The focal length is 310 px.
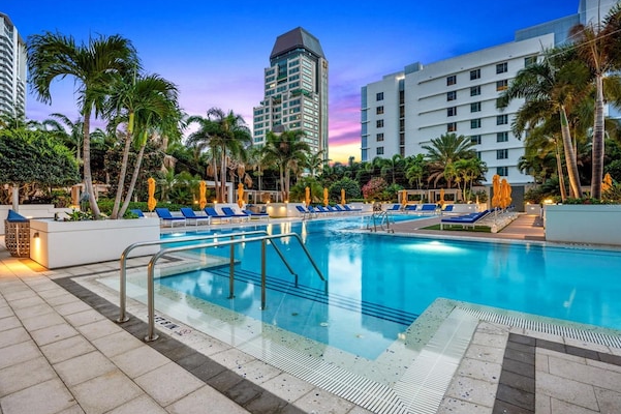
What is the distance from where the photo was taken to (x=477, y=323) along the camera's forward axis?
11.8 ft

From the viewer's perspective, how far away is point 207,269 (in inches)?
264

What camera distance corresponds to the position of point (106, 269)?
605 cm

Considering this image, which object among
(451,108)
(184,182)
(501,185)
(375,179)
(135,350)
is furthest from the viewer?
(451,108)

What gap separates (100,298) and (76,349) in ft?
5.45

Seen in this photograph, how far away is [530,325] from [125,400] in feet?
13.1

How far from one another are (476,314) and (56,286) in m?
6.27

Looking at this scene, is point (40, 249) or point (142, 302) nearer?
point (142, 302)

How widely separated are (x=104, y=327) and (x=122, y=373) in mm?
1178

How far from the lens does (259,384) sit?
231 cm

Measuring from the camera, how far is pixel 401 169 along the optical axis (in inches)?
1623

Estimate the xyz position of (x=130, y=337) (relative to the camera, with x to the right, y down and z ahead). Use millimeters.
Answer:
(-1797, 1305, 3113)

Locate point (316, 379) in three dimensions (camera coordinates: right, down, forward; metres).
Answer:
(0.05, 1.35, 2.44)

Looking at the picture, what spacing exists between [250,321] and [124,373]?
1544mm

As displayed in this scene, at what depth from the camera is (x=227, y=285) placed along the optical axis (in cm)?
562

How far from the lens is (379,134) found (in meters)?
57.4

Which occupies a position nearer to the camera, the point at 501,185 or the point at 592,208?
the point at 592,208

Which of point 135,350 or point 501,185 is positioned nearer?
point 135,350

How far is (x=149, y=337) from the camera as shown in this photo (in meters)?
3.07

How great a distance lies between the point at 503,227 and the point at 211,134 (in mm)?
19176

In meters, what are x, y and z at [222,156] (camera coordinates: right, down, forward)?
(-6.42, -3.68, 22.63)

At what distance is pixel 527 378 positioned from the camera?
2.35 meters

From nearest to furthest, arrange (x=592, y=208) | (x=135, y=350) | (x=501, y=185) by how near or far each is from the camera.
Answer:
(x=135, y=350) → (x=592, y=208) → (x=501, y=185)
